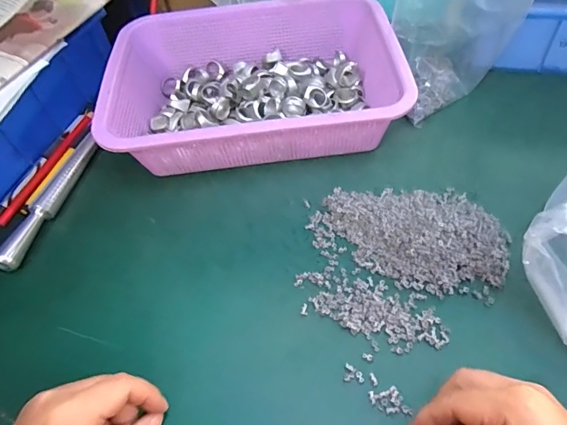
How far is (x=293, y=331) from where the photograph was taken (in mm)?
350

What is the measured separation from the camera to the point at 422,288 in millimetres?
355

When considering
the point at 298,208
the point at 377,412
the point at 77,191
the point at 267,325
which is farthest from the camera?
the point at 77,191

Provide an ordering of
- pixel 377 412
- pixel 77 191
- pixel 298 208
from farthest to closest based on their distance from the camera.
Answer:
1. pixel 77 191
2. pixel 298 208
3. pixel 377 412

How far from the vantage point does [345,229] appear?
39.3cm

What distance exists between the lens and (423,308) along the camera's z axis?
0.35m

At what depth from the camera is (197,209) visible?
433mm

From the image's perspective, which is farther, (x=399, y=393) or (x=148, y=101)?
(x=148, y=101)

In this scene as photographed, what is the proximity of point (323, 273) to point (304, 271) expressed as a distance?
0.02 metres

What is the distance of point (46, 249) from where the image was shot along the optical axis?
0.43 m

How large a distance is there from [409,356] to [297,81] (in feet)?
1.03

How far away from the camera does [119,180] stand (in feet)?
1.55

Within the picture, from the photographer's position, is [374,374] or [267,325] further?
[267,325]

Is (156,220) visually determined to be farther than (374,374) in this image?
Yes

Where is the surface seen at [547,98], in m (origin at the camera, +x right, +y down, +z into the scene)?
(0.306, -0.133, 0.470)

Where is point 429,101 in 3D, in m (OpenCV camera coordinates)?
(0.169, -0.128, 0.475)

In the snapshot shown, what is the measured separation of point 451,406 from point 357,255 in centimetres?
14.9

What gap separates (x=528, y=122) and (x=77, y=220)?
0.49 metres

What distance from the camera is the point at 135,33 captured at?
19.05 inches

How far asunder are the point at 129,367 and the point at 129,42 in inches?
13.62

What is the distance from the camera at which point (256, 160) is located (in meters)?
0.45

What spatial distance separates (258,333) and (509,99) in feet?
1.27

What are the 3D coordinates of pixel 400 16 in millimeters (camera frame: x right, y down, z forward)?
(124, -209, 435)
